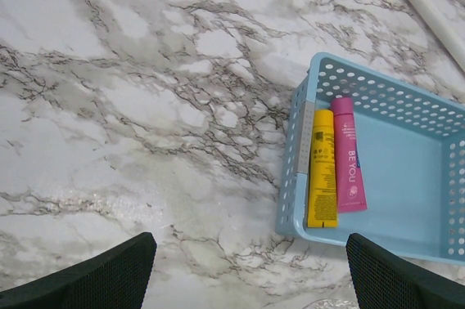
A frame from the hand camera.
When the gripper slides sideways to push the yellow toothpaste, which side of the gripper leads, left or right, from the camera's view?
Answer: Right
Which direction, left or right, do you sweep the pink toothpaste tube to get it farther from the gripper, as the camera sees it?
Answer: Right
